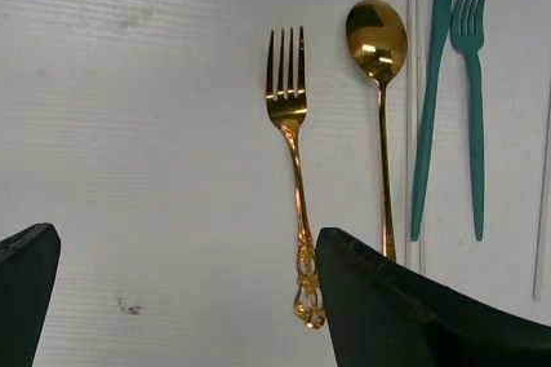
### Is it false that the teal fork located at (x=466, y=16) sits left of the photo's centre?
Yes

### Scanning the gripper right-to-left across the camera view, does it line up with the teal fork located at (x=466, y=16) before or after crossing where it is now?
Before

